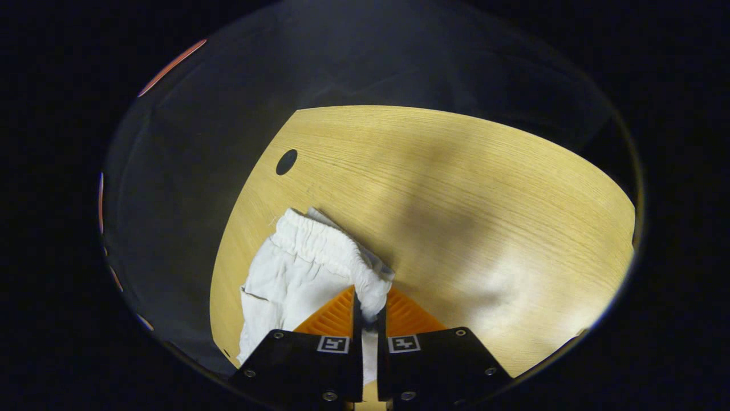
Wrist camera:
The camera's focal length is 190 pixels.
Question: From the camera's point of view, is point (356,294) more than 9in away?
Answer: No.

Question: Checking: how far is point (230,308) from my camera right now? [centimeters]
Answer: 22.8cm.

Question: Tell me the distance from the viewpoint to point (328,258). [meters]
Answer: 0.158m.

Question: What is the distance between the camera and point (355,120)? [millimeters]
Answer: 243mm.

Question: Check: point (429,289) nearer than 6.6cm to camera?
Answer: No.

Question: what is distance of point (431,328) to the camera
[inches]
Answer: 3.0in.

